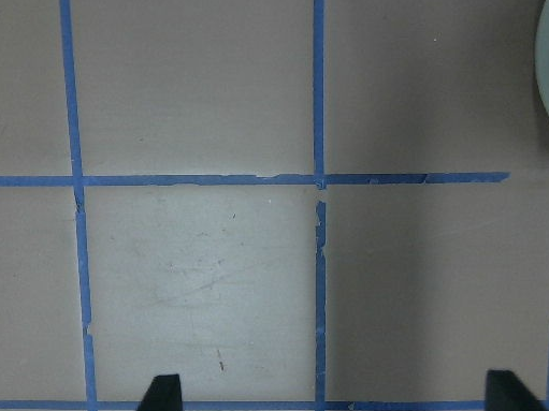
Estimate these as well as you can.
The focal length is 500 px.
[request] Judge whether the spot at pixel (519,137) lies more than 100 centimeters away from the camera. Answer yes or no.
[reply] no
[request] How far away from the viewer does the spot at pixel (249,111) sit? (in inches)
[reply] The spot at pixel (249,111) sits 18.7 inches from the camera.
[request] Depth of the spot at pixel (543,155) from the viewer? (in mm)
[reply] The distance from the camera to the spot at pixel (543,155) is 467 millimeters.
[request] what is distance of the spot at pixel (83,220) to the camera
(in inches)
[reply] The spot at pixel (83,220) lies at roughly 19.7 inches from the camera.
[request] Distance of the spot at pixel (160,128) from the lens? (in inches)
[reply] Looking through the camera, the spot at pixel (160,128) is about 19.0 inches away.
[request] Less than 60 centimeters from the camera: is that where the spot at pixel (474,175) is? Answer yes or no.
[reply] yes
